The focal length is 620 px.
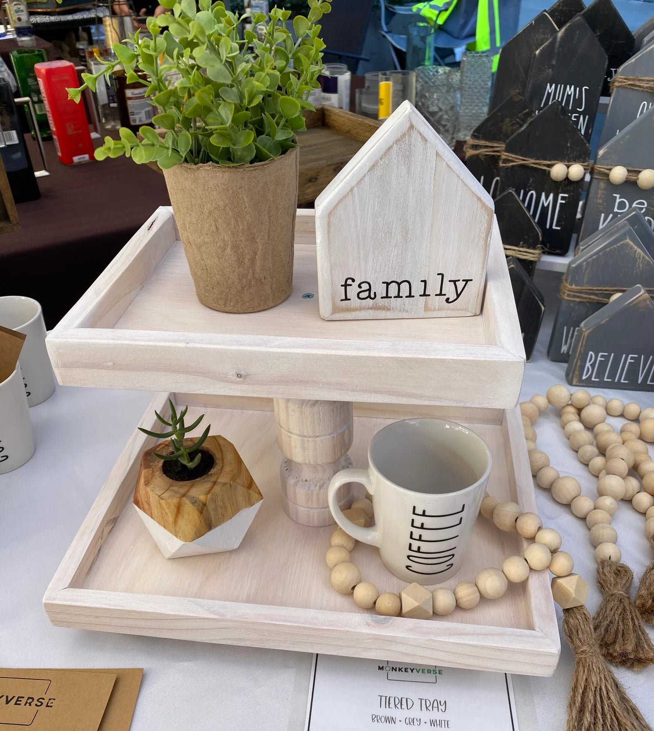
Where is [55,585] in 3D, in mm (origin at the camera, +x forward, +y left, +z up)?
(527, 232, -188)

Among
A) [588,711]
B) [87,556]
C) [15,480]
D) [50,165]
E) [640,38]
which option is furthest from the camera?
[50,165]

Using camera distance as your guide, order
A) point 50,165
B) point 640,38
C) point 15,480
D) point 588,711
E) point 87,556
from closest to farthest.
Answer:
point 588,711, point 87,556, point 15,480, point 640,38, point 50,165

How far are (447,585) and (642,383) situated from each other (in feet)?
1.53

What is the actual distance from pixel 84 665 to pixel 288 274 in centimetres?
38

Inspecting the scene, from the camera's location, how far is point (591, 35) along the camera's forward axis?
0.91 metres

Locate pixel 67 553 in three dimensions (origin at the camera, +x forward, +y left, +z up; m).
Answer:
(0.56, 0.24, -0.17)

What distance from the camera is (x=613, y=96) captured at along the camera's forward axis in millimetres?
894

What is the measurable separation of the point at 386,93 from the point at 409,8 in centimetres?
132

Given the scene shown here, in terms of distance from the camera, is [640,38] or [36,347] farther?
[640,38]

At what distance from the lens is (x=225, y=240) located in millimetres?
490

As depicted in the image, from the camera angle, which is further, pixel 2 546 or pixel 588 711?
pixel 2 546

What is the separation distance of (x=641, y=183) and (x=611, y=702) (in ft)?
2.18

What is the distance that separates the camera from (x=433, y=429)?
22.3 inches

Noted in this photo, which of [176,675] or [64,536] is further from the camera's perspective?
[64,536]

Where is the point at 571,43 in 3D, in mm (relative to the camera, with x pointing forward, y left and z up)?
(921, -365, 480)

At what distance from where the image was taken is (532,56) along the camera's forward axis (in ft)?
3.32

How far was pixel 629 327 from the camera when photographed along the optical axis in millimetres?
806

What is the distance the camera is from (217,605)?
1.66 feet

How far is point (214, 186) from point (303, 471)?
29 centimetres

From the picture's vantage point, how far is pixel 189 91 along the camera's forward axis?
45cm

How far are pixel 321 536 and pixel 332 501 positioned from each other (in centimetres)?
9

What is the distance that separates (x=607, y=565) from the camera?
0.58 metres
